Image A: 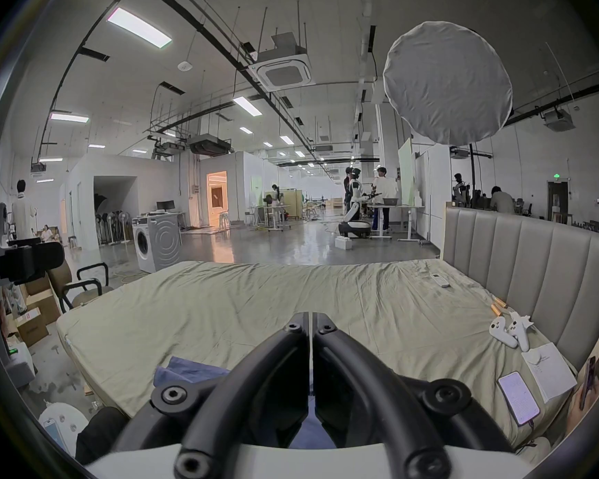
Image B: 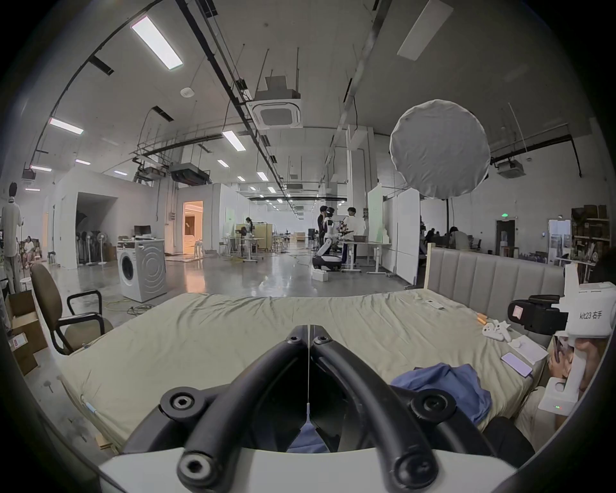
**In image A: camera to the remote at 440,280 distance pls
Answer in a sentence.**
The distance between the lens and the remote at 440,280 is 77.6 centimetres.

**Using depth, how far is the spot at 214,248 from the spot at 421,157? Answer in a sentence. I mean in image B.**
The direct distance between the spot at 214,248 and the spot at 421,157 works out to 721.0 centimetres.

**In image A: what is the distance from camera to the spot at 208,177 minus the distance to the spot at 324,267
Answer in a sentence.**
Compared with the spot at 324,267, the spot at 208,177 is farther from the lens by 618.0 centimetres.

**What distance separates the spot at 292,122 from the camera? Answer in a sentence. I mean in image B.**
The spot at 292,122 appears at a camera distance of 320.6 centimetres.

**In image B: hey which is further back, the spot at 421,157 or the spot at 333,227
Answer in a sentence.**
Comparing how far the spot at 421,157 and the spot at 333,227 are from the camera, the farther is the spot at 333,227.

